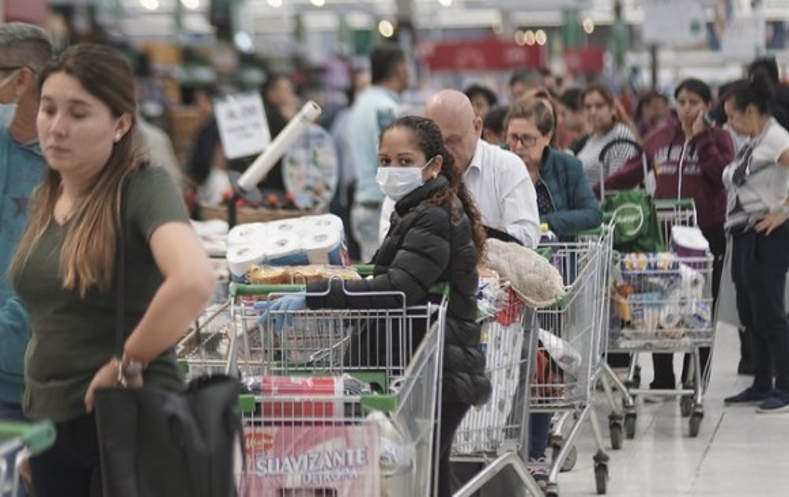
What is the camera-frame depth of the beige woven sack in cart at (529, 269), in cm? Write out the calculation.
Opposite edges: (491, 238), (556, 302)
Actual size parallel to the image plane ≈ 33.0 cm
Size in pixels = √((556 - 491)² + (302 - 238)²) = 91 px
Focal length ≈ 2790 px
Depth = focal length × actual size / size in pixels = 2790 × 33.0 / 91 = 1011.8 cm
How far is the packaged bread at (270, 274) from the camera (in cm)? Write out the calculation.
Opposite edges: (247, 274), (291, 274)
Actual size parallel to the image plane ≈ 14.1 cm
Size in pixels = 291 - 247 = 44 px
Depth = focal length × actual size / size in pixels = 2790 × 14.1 / 44 = 894.1 cm
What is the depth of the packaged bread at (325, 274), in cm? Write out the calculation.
Opposite edges: (290, 276), (357, 271)
Actual size parallel to the image plane ≈ 21.3 cm
Size in pixels = √((357 - 290)² + (276 - 271)²) = 67 px
Depth = focal length × actual size / size in pixels = 2790 × 21.3 / 67 = 887.0 cm
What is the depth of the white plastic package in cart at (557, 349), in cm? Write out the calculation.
Opposite edges: (539, 329), (578, 368)
Actual size parallel to the image plane ≈ 22.1 cm
Size in pixels = √((578 - 539)² + (368 - 329)²) = 55 px
Depth = focal length × actual size / size in pixels = 2790 × 22.1 / 55 = 1121.1 cm
